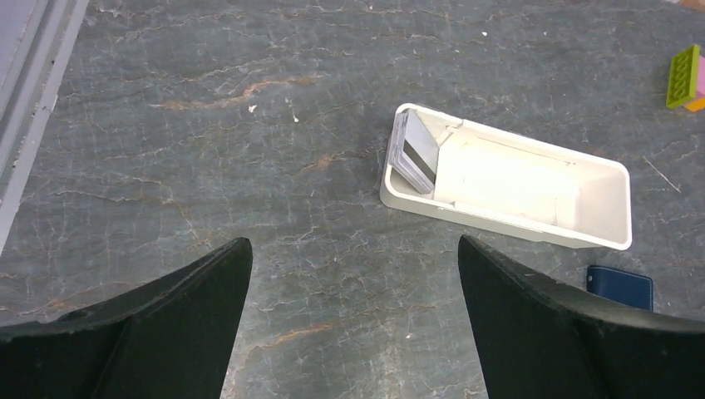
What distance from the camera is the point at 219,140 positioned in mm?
370

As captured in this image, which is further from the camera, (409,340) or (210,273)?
(409,340)

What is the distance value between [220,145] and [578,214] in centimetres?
41.9

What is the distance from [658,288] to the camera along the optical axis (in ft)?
1.438

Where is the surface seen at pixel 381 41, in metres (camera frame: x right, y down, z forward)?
(0.028, -0.196, 0.442)

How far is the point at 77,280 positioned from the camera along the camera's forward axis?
314mm

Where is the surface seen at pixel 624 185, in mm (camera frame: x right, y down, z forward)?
(287, -16, 384)

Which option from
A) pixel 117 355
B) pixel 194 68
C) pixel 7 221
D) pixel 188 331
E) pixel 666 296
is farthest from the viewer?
pixel 666 296

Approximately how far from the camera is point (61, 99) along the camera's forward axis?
13.71 inches

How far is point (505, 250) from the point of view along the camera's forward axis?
1.337 ft

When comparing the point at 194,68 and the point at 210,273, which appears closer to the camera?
the point at 210,273

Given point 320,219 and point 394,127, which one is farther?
point 320,219

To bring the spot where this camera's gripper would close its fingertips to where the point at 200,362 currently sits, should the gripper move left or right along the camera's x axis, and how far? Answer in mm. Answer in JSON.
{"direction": "left", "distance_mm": 42}

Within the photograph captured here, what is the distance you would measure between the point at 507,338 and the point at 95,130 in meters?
0.402

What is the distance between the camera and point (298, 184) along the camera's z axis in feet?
1.234

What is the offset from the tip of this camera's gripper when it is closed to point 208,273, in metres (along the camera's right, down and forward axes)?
(-0.042, 0.003, -0.044)

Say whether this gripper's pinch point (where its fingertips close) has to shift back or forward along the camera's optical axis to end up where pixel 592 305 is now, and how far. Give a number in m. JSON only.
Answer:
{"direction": "back", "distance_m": 0.071}

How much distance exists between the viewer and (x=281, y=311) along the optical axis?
1.124 feet

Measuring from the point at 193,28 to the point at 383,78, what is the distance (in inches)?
8.68

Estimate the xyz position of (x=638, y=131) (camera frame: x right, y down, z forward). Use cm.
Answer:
(39.1, -9.6, 49.6)

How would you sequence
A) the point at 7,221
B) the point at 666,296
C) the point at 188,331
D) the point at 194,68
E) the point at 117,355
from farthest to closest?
the point at 666,296
the point at 194,68
the point at 7,221
the point at 188,331
the point at 117,355

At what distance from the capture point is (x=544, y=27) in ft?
1.668

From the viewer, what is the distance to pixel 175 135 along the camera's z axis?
1.189 feet

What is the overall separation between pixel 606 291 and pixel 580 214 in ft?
0.300

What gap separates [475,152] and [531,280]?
33.9 centimetres

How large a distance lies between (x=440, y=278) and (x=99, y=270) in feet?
1.070

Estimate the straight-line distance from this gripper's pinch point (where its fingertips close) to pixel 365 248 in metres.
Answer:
0.227
